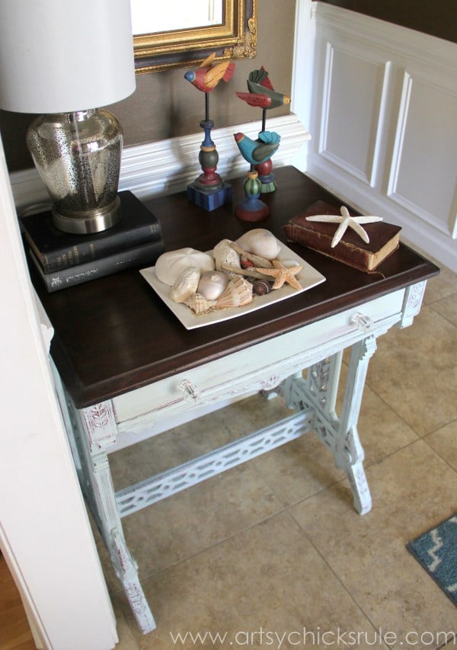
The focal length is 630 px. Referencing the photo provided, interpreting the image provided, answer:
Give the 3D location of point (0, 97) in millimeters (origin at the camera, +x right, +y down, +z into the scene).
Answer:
(-371, -370, 1021)

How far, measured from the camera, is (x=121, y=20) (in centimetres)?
103

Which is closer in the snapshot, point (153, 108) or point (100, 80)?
point (100, 80)

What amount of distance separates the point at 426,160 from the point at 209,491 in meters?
1.71

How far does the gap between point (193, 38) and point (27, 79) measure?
1.91ft

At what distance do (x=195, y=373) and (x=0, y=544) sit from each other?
538 mm

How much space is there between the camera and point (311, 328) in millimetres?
1274

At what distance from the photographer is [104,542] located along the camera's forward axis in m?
1.62

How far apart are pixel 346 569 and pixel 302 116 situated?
1233mm

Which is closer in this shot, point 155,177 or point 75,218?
point 75,218

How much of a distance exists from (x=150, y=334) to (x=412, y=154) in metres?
1.99

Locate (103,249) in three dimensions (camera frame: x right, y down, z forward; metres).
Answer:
(-0.25, -0.15, 1.26)

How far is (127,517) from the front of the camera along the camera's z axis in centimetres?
175

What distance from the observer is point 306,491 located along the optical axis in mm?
1801

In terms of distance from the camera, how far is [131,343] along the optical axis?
3.72 feet

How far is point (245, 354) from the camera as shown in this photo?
1223 millimetres

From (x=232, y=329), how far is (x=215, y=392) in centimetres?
15

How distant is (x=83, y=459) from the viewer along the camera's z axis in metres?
1.52

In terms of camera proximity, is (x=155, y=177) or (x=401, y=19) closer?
(x=155, y=177)

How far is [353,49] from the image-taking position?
2.82m

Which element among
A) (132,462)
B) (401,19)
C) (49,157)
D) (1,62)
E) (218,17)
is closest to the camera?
(1,62)

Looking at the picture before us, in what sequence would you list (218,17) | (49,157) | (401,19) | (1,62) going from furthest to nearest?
(401,19), (218,17), (49,157), (1,62)

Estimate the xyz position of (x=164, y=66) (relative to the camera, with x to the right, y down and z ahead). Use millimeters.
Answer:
(-148, -593, 1440)
